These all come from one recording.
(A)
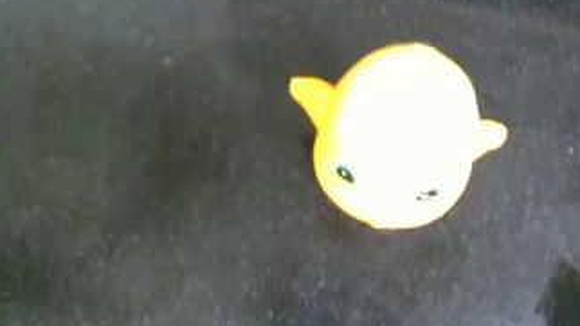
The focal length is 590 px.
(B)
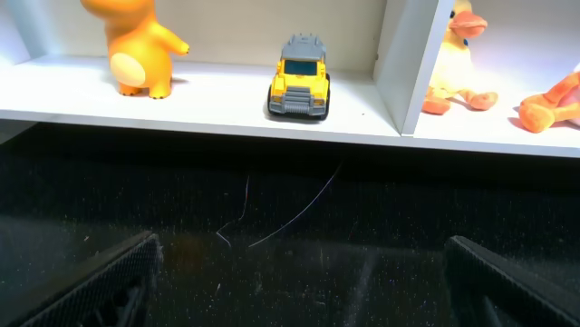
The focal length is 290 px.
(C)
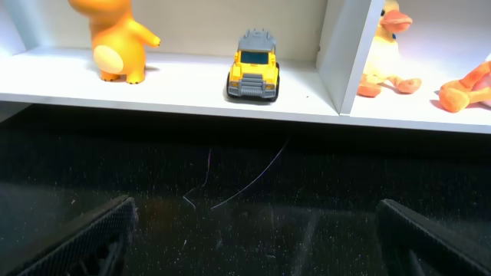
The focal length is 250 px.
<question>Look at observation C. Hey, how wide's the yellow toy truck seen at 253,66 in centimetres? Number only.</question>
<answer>5.4</answer>
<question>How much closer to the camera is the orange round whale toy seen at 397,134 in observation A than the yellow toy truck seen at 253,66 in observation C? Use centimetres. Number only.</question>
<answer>7.7</answer>
